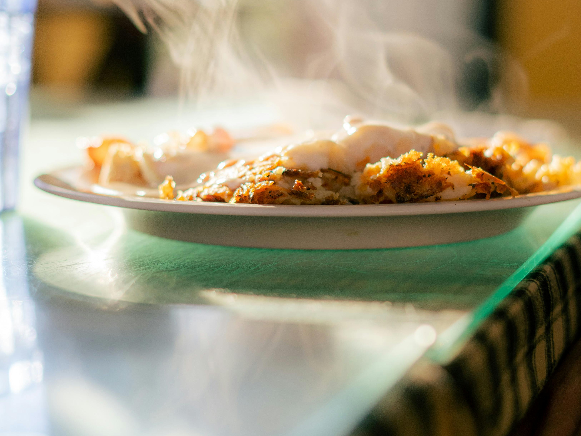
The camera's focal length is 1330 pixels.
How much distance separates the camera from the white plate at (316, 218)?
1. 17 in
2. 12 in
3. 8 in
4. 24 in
4

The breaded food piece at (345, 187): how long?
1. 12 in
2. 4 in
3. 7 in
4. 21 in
3

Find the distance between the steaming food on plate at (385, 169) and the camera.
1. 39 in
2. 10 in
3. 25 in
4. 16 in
3

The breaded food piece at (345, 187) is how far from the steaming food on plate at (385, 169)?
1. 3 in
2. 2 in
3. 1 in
3

